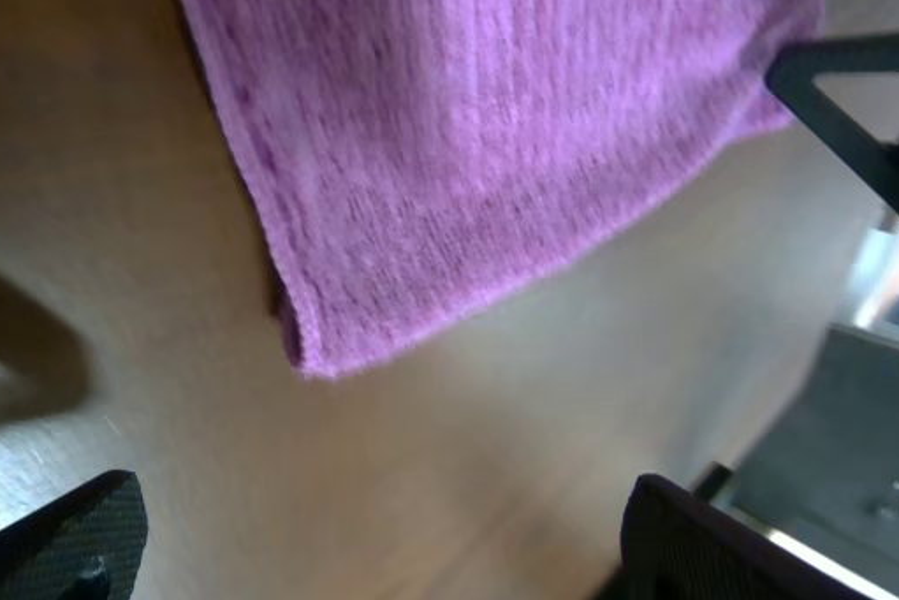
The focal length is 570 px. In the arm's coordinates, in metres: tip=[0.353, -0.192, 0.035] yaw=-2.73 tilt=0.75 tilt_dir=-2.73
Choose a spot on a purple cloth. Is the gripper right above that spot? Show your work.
Purple cloth: at (467, 120)
Where the gripper would land: (235, 386)
Offset right in the picture ≈ 0.065 m
Offset up in the picture ≈ 0.051 m
Picture right, in the arm's axes = (cos(yaw), sin(yaw)) = (cos(-2.73), sin(-2.73)) = (-0.916, -0.400)
Picture up, in the arm's axes = (-sin(yaw), cos(yaw)) = (0.400, -0.916)
Move = offset right × picture right + offset up × picture up = 0.065 × (-0.916, -0.400) + 0.051 × (0.400, -0.916) = (-0.039, -0.073) m
Target = tip + move = (0.353, -0.192) + (-0.039, -0.073) = (0.314, -0.265) m
Length of the move = √((-0.039)² + (-0.073)²) = 0.083 m
Lined up (within 0.02 m)? 0.083 ≥ 0.02, so no
